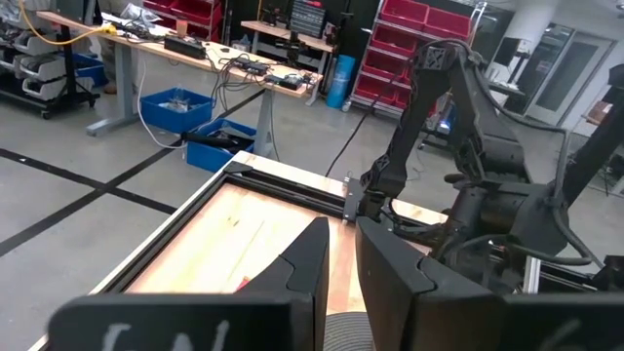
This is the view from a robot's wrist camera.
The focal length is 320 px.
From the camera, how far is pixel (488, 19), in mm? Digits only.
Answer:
4090
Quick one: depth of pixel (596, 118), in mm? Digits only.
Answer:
4597
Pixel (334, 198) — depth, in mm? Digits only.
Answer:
819
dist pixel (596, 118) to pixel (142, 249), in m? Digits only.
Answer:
6.100
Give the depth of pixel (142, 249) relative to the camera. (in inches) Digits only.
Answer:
20.9
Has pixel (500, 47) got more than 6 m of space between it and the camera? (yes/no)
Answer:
no
